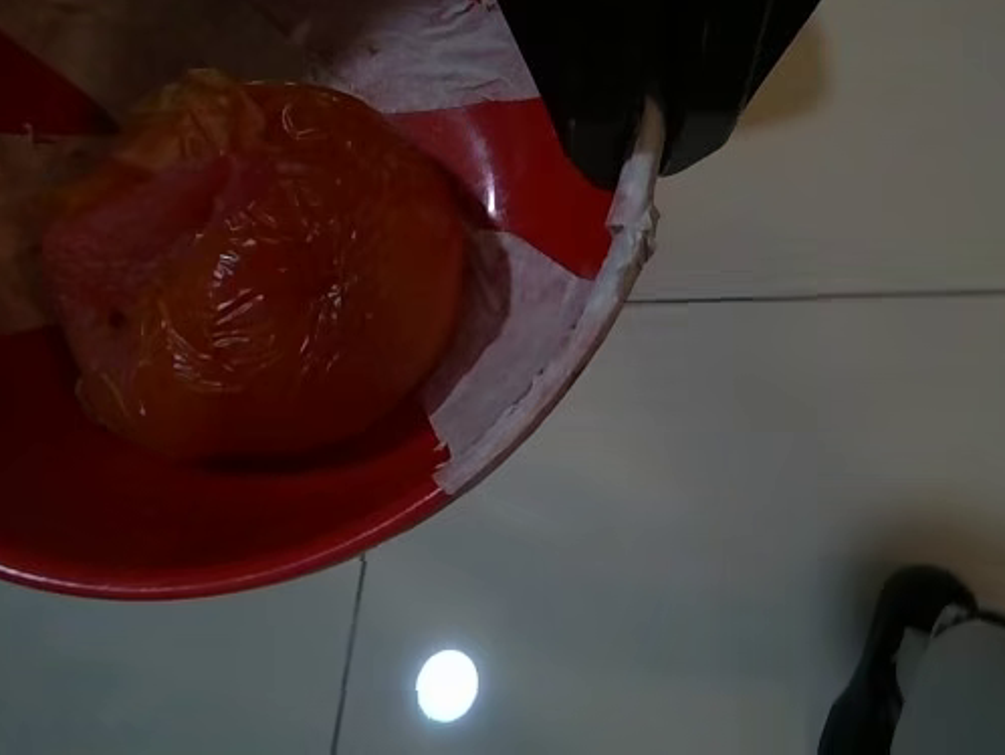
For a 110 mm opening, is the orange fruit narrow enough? Yep.
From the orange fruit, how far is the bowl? 30 mm.
